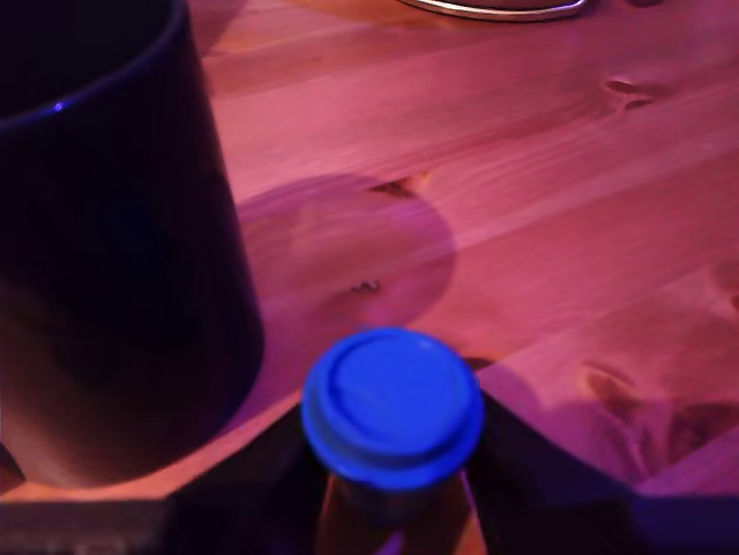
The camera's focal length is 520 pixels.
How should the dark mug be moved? Keep it upright, grip its sides
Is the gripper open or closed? Closed around an object
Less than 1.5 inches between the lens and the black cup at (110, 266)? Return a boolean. false
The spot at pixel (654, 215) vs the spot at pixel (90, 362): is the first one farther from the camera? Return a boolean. true
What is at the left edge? A dark mug or cup
